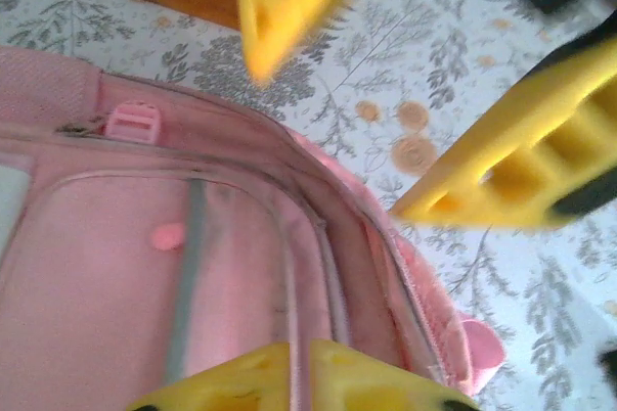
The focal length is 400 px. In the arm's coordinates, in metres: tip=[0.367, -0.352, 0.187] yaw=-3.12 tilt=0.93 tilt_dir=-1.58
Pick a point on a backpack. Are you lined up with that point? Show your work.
Backpack: at (157, 232)
Where the gripper would land, going straight down: (290, 396)
Offset right in the image ≈ -0.069 m
Offset up in the image ≈ 0.074 m
Image right, in the arm's axes = (cos(yaw), sin(yaw)) = (cos(-3.12), sin(-3.12)) = (-1.000, -0.022)
Image up, in the arm's axes = (-sin(yaw), cos(yaw)) = (0.022, -1.000)
Move = offset right × image right + offset up × image up = -0.069 × (-1.000, -0.022) + 0.074 × (0.022, -1.000) = (0.071, -0.072) m
Target = tip + move = (0.367, -0.352) + (0.071, -0.072) = (0.438, -0.424) m
Length of the move = √(0.071² + (-0.072)²) = 0.101 m
Lined up (within 0.02 m)? 0.101 ≥ 0.02, so no
